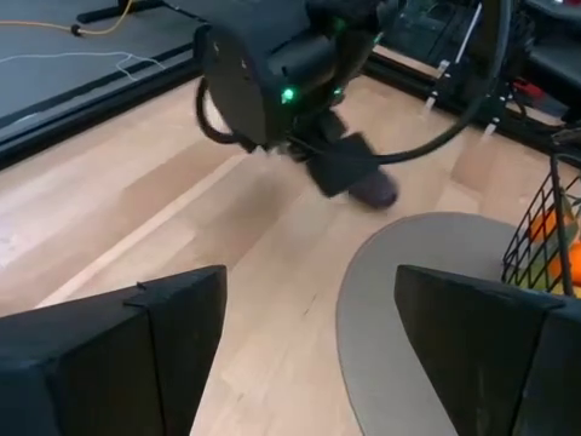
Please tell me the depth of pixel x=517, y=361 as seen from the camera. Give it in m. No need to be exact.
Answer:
roughly 0.07 m
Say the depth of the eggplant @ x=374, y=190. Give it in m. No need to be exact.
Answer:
roughly 0.44 m
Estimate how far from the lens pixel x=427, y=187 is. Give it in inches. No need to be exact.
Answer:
roughly 20 in
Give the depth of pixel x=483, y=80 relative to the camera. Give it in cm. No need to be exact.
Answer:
roughly 65 cm
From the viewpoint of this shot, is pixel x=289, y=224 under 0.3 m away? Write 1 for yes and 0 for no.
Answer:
0
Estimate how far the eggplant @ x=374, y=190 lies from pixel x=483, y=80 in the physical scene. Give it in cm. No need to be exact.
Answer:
roughly 37 cm
